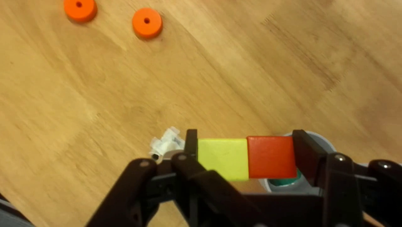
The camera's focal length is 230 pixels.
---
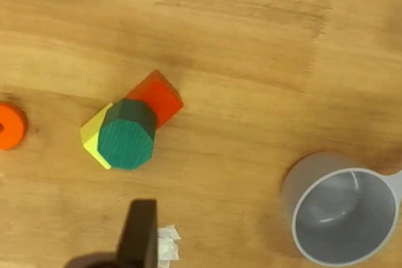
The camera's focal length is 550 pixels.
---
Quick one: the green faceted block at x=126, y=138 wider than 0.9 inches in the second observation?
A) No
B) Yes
B

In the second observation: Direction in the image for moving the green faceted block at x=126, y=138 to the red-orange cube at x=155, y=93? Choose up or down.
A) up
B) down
A

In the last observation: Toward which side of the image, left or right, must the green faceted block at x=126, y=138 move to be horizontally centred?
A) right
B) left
A

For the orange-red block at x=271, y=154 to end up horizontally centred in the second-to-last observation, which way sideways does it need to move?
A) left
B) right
A

